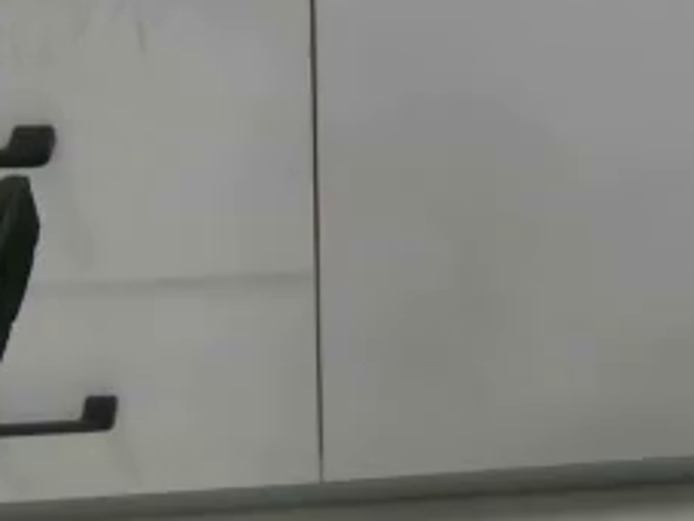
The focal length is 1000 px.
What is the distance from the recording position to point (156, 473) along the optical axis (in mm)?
704

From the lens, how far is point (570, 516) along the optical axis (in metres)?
0.82

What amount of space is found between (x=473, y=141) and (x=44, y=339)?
286 millimetres

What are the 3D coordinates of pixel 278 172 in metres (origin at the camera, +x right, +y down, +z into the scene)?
(-0.037, -0.048, 0.543)

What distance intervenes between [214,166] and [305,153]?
1.94 inches

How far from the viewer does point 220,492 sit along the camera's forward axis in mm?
796

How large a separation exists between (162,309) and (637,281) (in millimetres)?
293

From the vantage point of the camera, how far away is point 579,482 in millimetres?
837

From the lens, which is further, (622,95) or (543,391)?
(543,391)

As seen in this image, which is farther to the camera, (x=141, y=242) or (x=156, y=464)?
(x=156, y=464)

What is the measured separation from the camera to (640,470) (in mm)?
823

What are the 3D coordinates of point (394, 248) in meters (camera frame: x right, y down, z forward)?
(0.028, -0.007, 0.585)

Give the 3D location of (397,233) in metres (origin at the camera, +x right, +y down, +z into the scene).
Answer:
(0.029, -0.016, 0.578)

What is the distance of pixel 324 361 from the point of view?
0.64 meters

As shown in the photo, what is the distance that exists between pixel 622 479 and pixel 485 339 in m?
0.28

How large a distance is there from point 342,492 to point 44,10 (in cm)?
48.2

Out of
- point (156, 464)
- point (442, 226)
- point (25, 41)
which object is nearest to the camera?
point (25, 41)

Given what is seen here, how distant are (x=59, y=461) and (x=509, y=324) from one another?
322mm

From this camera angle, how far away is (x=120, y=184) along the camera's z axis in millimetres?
539

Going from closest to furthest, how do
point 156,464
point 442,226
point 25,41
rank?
point 25,41, point 442,226, point 156,464

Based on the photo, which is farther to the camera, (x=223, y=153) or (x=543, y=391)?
(x=543, y=391)

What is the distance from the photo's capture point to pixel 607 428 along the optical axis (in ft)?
2.34

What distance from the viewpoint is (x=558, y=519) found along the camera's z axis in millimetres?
821
